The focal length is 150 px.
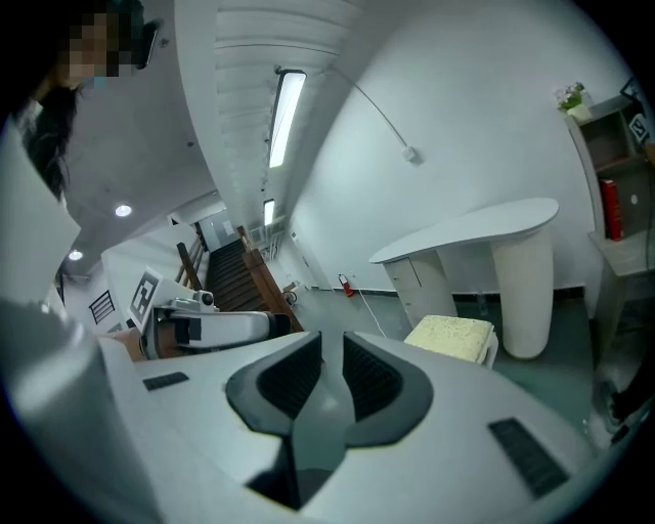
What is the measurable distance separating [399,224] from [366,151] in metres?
0.78

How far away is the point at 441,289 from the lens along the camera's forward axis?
0.93 metres

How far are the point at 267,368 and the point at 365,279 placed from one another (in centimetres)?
231.1

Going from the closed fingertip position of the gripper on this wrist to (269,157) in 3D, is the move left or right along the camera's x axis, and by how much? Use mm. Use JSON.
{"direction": "left", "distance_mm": 694}

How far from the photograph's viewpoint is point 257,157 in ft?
5.82

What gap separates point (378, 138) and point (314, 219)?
173.3 centimetres

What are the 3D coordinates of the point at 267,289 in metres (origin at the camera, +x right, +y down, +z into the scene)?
(-0.546, 0.274, 1.297)

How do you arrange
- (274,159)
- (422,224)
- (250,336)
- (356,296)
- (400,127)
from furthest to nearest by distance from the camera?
(356,296) > (274,159) > (422,224) > (400,127) > (250,336)

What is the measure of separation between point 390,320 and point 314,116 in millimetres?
2602

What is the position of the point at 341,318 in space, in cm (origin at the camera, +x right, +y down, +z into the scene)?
(17.6, 90.7, 221.5)

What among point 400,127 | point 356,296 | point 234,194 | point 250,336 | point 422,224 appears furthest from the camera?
point 356,296

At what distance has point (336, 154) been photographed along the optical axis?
1.61 meters

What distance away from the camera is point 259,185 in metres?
2.33

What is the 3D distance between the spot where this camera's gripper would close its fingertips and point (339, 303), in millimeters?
2725

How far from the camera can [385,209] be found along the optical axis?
4.810ft

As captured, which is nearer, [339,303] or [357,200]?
[357,200]

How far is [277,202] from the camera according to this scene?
3.11m

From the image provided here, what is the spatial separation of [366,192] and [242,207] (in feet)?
7.05

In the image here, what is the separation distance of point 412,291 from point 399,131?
1.22m

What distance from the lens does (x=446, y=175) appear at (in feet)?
2.83

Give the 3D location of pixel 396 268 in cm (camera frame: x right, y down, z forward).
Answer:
(44.9, 7.1, 98.7)

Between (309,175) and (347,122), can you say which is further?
(309,175)

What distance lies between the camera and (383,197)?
55.68 inches

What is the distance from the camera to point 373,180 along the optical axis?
1.42 metres

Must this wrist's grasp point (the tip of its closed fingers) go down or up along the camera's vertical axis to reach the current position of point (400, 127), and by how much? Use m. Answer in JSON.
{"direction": "up", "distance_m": 1.069}

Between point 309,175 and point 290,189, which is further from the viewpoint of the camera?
point 290,189

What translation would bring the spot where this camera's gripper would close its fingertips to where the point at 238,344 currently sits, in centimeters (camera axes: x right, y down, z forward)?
(-6.3, 1.4, -0.5)
